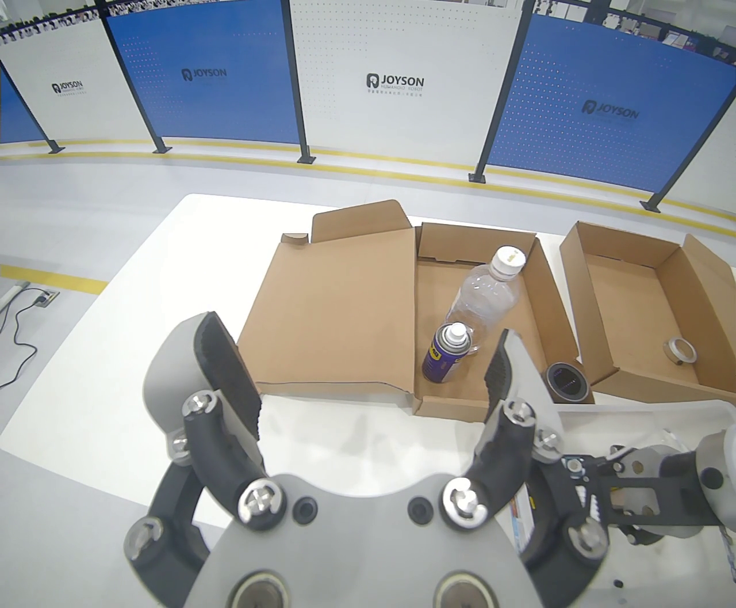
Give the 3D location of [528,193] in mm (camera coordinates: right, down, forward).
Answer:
(1328, -984, 2149)

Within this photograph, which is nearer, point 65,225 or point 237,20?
point 237,20

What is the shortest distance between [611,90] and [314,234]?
95.52 inches

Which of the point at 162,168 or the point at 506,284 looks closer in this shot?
the point at 506,284

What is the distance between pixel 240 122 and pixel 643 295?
289.6 cm

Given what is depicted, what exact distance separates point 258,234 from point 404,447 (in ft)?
1.621

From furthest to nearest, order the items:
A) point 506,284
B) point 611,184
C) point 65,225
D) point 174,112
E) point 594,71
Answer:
point 174,112 > point 611,184 > point 65,225 > point 594,71 > point 506,284

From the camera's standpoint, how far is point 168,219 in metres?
0.607

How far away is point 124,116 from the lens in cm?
240.3

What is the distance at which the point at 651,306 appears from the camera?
18.75 inches

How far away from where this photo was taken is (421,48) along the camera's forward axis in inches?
66.37

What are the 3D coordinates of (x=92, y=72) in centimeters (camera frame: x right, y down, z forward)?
(-234.3, -210.4, 208.5)

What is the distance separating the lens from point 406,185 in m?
2.195

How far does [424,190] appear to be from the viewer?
215.9 cm

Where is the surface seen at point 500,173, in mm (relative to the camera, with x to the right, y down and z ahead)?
(1146, -1190, 2239)

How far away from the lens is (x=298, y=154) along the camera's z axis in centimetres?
243.4

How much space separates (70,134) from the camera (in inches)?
103.49

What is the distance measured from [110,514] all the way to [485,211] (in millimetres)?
2559

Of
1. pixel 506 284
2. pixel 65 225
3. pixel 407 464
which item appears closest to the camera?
pixel 506 284

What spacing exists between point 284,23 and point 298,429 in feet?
8.258

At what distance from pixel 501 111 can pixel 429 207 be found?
830 mm

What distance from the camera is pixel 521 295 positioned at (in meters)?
0.488

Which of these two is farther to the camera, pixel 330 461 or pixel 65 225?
pixel 65 225
